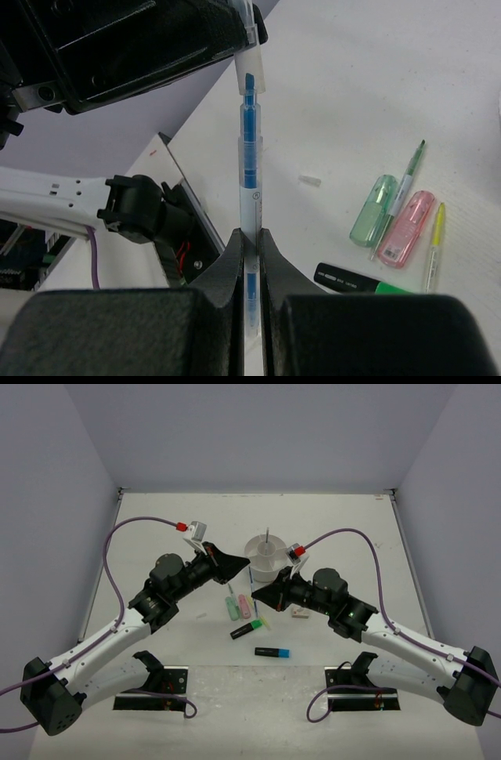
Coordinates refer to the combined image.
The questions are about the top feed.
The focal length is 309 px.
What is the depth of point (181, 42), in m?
0.108
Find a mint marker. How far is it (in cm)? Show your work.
Pixel: (374, 210)
Edges: (360, 245), (392, 176)
Size in the image = √((392 - 360)² + (245 - 176)²) = 76 px
Actual size ≈ 8.6 cm
Depth = focal length · actual size / size in the image = 309 · 8.6 / 76 = 35.0 cm
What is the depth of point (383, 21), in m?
0.442
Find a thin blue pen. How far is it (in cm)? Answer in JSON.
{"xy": [249, 157], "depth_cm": 12.2}
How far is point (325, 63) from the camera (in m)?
0.482
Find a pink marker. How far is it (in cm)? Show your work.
Pixel: (407, 227)
Edges: (386, 265), (428, 191)
Size in the image = √((428 - 386)² + (265 - 191)²) = 85 px
Actual size ≈ 8.7 cm
Depth = focal length · actual size / size in the image = 309 · 8.7 / 85 = 31.6 cm
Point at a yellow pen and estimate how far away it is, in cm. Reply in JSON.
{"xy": [434, 236], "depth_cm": 29.7}
